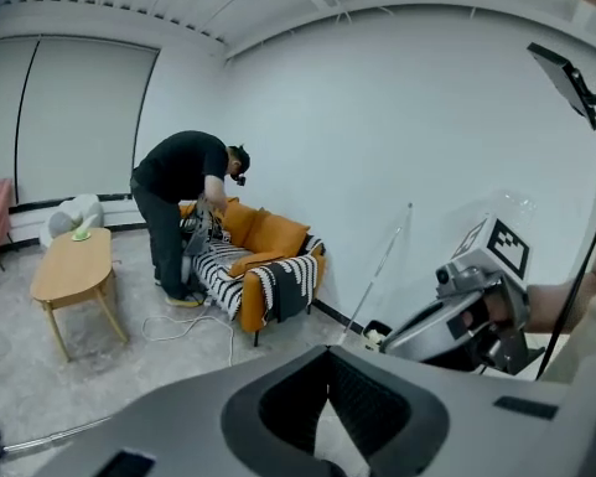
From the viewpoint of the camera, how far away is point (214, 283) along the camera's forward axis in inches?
45.82

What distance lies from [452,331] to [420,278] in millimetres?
1135

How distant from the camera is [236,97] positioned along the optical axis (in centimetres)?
223.6

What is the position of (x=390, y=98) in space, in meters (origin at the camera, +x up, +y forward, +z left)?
(0.991, 1.055, -0.603)

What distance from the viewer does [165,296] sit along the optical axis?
53.65 inches

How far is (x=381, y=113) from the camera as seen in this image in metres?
1.115

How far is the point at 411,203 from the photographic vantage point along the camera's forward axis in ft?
3.436

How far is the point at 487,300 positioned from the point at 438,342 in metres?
0.069

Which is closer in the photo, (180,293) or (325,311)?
(180,293)

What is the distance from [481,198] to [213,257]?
1.780 meters

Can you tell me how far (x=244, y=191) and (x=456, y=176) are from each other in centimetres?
200.3

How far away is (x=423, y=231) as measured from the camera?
101.2 cm

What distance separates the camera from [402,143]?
3.443ft

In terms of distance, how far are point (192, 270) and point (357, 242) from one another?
4.317ft

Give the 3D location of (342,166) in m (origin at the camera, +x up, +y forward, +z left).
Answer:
(0.544, 1.347, -0.322)

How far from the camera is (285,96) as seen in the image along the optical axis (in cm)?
166.8

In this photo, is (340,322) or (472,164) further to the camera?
(340,322)

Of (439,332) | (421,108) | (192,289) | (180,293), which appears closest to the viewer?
(439,332)

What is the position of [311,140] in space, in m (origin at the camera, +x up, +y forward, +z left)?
(0.826, 1.506, -0.099)

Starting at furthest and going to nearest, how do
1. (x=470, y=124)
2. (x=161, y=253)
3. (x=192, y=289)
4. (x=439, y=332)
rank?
(x=192, y=289)
(x=161, y=253)
(x=470, y=124)
(x=439, y=332)

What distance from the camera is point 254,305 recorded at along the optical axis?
0.979m

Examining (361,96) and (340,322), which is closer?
(361,96)

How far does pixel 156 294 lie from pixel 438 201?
7.086ft
